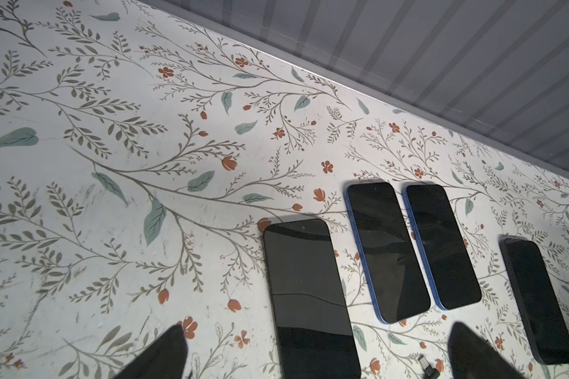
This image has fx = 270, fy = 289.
In the gripper's own coordinates, how far up or down is the plug seen at column 432, row 373 from its approach axis?
[A] 19.4 cm down
[B] 19.4 cm up
A
The plug seen at column 432, row 373 - right of the hand or not?
[A] No
[B] Yes
B
Along the gripper's pointing direction, would the black phone seen at column 316, row 343 lie beyond a 5 cm advance?
[A] Yes
[B] No
A
What horizontal-and-vertical displacement aligns the gripper with the black phone seen at column 316, row 343?
[A] 0.2 cm right, 13.9 cm up
[B] 0.2 cm right, 13.9 cm down
B
Along the approach direction, how far must the gripper still advance to reach the plug seen at column 432, row 373?
[A] 41.2 cm
[B] 9.9 cm
[C] 20.2 cm
[D] 84.0 cm
B
